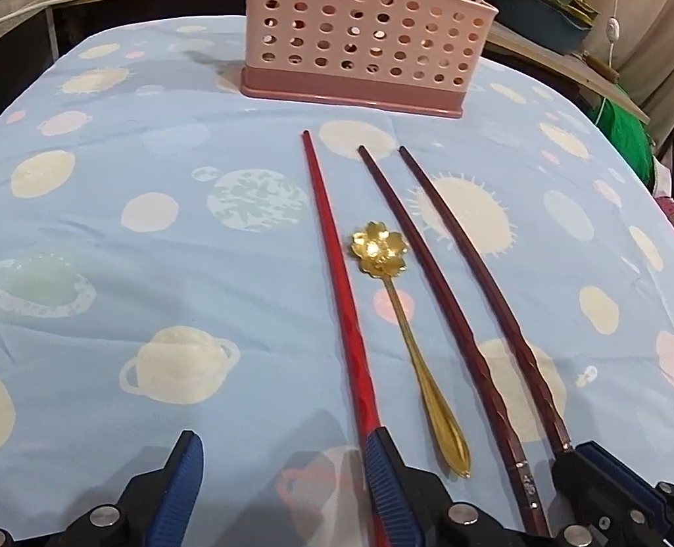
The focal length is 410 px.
Relative to the camera, pixel [465, 26] sits at a depth of ten inches.
For pixel [530, 171] versus pixel [465, 450], closer to the camera is pixel [465, 450].
From the viewpoint of this photo, pixel [561, 269] is nine inches away.
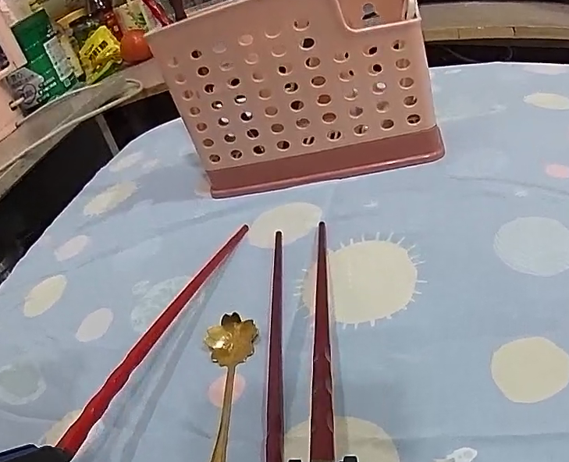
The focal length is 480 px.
Relative to the camera, pixel [460, 440] sits at a depth of six inches.
For pixel [392, 8] versus pixel [150, 389], closer to the camera is pixel [150, 389].
From the viewpoint of this photo, pixel [132, 305] is twelve inches away.
